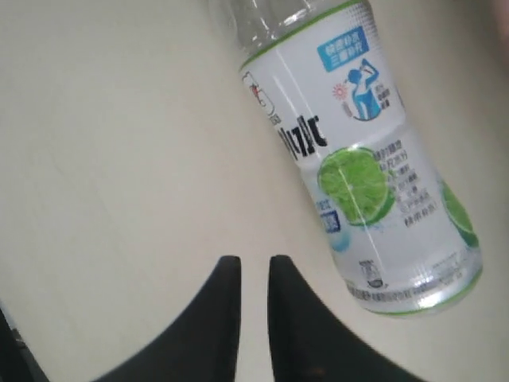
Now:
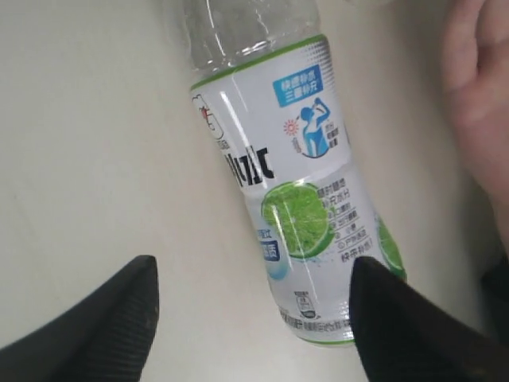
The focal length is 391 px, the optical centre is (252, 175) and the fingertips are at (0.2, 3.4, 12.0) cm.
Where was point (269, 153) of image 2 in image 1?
[319, 120]
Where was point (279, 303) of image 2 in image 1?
[345, 276]
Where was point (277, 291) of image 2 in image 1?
[341, 264]
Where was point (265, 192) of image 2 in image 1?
[320, 162]
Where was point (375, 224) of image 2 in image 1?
[438, 185]
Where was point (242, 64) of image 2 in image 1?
[285, 35]
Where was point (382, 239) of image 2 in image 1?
[446, 200]
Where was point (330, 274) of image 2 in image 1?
[394, 239]
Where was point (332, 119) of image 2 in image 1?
[382, 80]
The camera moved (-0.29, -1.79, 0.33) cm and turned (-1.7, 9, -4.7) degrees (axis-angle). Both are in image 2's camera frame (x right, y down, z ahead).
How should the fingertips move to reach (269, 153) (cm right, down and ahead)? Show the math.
Match in image 1: (319, 120)
Lens distortion: small
Corrected for the turn = (319, 120) rotated by (1.7, -9, 4.7) degrees = (262, 112)
Disparity in y = 112 - 153 = -41 px
Pixels from centre = 112 - 175 = -63 px
Depth = (focal length × move down - pixels from centre × move ahead) / disparity = (391 × (-1.79) - (-63) × 0.33) / (-41) = (-699.89 - (-20.79)) / (-41) = -679.1 / (-41) = 16.6 cm
Right of the camera = (x - centre x) × depth / focal length = (269 - 252) × 16.6 / 391 = 0.7 cm
Down from the camera = (y - centre y) × depth / focal length = (153 - 175) × 16.6 / 391 = -0.9 cm
Offset = (right, down, depth) - fingertips = (0.7, -0.9, 16.6) - (0.2, 3.4, 12.0) = (0.5, -4.3, 4.6) cm
Between the fingers? no
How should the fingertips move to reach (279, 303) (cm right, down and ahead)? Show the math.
Match in image 1: (345, 276)
Lens distortion: small
Corrected for the turn = (345, 276) rotated by (1.7, -9, 4.7) degrees = (274, 266)
Disparity in y = 266 - 303 = -37 px
Pixels from centre = 266 - 175 = 91 px
Depth = (focal length × move down - pixels from centre × move ahead) / disparity = (391 × (-1.79) - 91 × 0.33) / (-37) = (-699.89 - 30.03) / (-37) = -729.92 / (-37) = 19.7 cm
Right of the camera = (x - centre x) × depth / focal length = (279 - 252) × 19.7 / 391 = 1.4 cm
Down from the camera = (y - centre y) × depth / focal length = (303 - 175) × 19.7 / 391 = 6.4 cm
Offset = (right, down, depth) - fingertips = (1.4, 6.4, 19.7) - (0.2, 3.4, 12.0) = (1.2, 3.0, 7.7) cm
Between the fingers? no
